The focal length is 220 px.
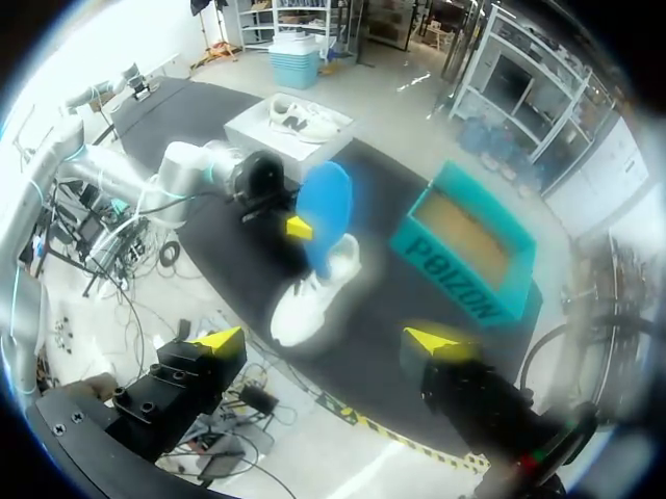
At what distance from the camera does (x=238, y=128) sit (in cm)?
69.6

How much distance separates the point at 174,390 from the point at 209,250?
0.60 meters

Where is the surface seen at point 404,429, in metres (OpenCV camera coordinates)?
(0.206, 0.472, 0.411)

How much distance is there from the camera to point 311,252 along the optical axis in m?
0.35

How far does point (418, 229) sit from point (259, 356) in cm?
102.7

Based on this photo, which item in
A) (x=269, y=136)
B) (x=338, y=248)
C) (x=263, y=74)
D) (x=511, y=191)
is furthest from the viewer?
(x=263, y=74)

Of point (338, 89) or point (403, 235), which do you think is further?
point (338, 89)

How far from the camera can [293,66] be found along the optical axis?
6.087 feet

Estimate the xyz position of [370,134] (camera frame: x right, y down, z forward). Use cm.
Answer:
(42.6, -112.4, 186.7)

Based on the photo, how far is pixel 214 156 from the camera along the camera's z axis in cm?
38.6

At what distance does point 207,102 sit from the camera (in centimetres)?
87.4

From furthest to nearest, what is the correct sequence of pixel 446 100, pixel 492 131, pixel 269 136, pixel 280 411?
pixel 446 100 > pixel 492 131 > pixel 280 411 > pixel 269 136

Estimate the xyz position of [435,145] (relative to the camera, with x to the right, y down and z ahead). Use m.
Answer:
(1.125, -1.103, 1.876)

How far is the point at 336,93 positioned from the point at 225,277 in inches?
102.79

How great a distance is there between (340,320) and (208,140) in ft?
2.81

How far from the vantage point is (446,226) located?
0.61 meters

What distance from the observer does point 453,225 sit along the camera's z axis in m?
0.62

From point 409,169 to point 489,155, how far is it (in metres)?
1.90

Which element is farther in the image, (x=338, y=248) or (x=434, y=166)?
(x=434, y=166)

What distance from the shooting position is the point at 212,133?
76.1 centimetres

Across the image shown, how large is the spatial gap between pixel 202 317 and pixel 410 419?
1253mm

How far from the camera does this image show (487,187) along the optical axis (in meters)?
1.70
